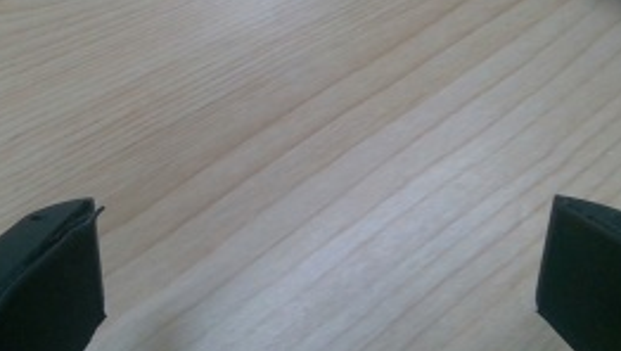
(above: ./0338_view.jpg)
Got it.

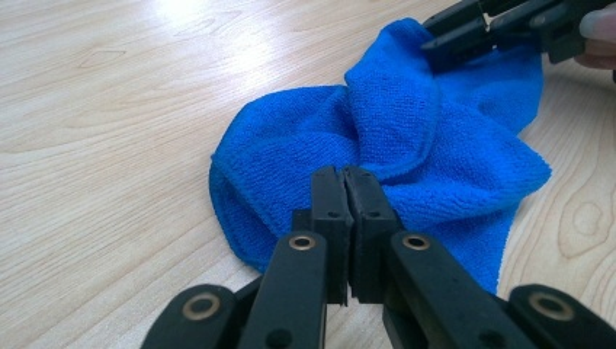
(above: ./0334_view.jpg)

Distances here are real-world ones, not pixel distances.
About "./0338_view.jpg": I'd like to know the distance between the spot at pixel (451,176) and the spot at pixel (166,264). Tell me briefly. That's roughly 80 millimeters.
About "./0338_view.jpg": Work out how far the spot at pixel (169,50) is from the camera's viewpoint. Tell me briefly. Maybe 166 millimeters.
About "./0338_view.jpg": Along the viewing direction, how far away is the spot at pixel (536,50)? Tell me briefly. Depth: 171 millimeters.
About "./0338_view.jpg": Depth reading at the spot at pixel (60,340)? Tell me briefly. About 75 millimeters.
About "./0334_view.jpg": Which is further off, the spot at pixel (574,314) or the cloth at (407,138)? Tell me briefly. The more distant is the cloth at (407,138).
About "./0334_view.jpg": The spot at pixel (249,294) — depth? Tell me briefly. It's roughly 66 millimeters from the lens.
